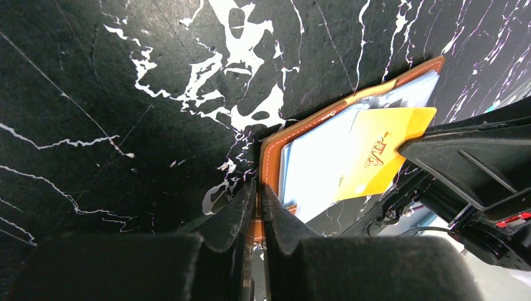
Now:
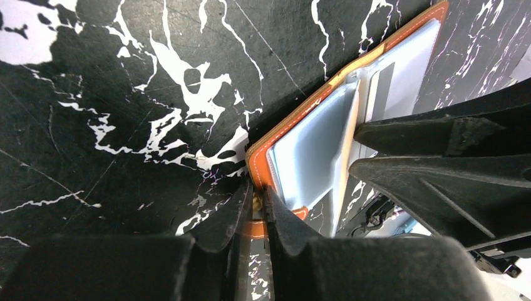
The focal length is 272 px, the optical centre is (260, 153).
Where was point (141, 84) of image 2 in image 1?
[186, 18]
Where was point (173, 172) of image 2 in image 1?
[208, 127]
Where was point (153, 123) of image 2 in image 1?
[193, 66]
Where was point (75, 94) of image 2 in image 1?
[121, 18]
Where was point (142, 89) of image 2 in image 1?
[187, 25]
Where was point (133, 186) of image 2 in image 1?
[167, 138]
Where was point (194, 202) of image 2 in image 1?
[224, 167]
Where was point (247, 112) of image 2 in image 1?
[284, 69]
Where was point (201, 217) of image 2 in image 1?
[229, 185]
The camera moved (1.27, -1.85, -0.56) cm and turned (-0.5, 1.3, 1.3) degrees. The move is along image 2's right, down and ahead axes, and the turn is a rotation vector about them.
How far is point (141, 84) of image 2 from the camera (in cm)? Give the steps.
In image 1: (186, 18)
Lens distortion: small
Without the rotation = (186, 18) rotated by (0.5, -1.3, -1.3) degrees = (176, 16)
Parallax in y = 16 − 84 = -68 px
Pixels from centre = 16 − 153 = -137 px
Depth = (focal length × move down − pixels from centre × move ahead) ÷ parallax = (272 × (-1.85) − (-137) × (-0.56)) ÷ (-68) = (-503.2 − 76.72) ÷ (-68) = -579.92 ÷ (-68) = 8.5 cm
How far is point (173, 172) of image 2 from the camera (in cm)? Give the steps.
In image 1: (208, 127)
Lens distortion: small
Without the rotation = (208, 127) rotated by (0.5, -1.3, -1.3) degrees = (201, 126)
Parallax in y = 126 − 172 = -46 px
Pixels from centre = 126 − 153 = -27 px
Depth = (focal length × move down − pixels from centre × move ahead) ÷ parallax = (272 × (-1.85) − (-27) × (-0.56)) ÷ (-46) = (-503.2 − 15.12) ÷ (-46) = -518.32 ÷ (-46) = 11.3 cm
